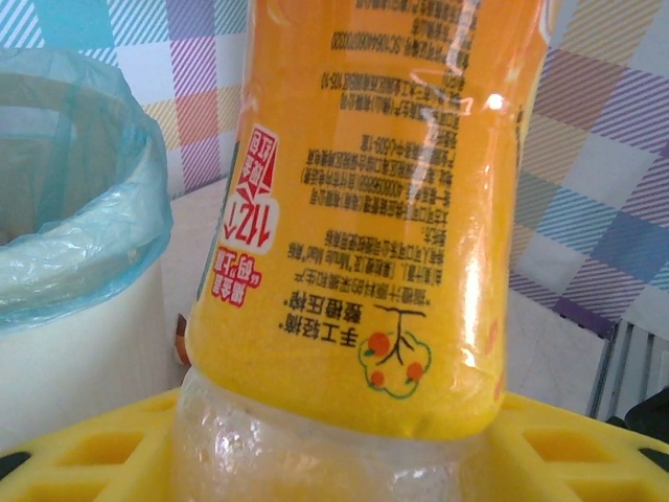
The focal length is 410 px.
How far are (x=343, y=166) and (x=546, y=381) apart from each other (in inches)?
23.02

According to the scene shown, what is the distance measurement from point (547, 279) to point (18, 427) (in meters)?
0.729

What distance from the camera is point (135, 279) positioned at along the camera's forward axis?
0.802ft

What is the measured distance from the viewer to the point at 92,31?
53.2cm

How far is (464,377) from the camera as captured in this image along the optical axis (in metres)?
0.061

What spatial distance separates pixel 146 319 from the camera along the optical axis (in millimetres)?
300

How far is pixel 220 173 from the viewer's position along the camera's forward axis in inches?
33.08

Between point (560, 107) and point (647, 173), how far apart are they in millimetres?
146

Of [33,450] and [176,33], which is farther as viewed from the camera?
[176,33]

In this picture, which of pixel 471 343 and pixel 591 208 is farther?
pixel 591 208

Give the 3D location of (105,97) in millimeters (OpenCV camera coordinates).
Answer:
(-171, -119, 312)

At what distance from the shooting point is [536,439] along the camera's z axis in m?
0.069

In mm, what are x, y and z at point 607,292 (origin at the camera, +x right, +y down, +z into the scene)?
(447, 64, 650)

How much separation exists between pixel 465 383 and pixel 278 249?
34 millimetres

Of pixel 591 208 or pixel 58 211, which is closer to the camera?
pixel 58 211

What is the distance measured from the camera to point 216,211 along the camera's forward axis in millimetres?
730

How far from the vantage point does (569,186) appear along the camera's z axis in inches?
24.44

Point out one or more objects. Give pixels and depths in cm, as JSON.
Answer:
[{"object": "bin", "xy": [73, 357], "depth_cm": 23.9}, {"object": "plaid wall", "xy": [617, 157], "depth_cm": 56.7}, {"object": "orange-labelled bottle", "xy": [376, 209], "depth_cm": 6.0}]
